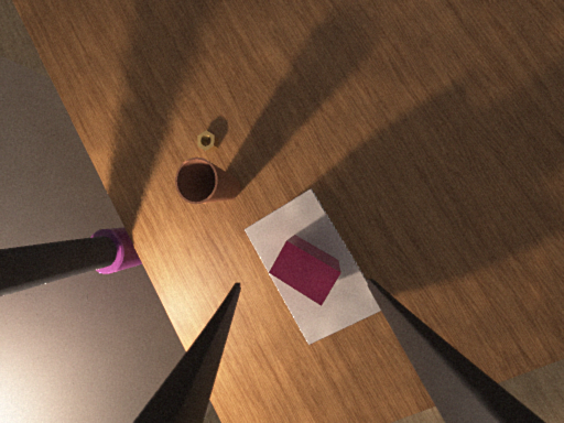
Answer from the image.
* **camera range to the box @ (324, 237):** 29.8 cm
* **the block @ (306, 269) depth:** 24.1 cm
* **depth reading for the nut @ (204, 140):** 42.3 cm
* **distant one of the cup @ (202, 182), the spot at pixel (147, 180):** the spot at pixel (147, 180)
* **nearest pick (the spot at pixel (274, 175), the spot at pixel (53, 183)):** the spot at pixel (274, 175)
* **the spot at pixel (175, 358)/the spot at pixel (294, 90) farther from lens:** the spot at pixel (175, 358)
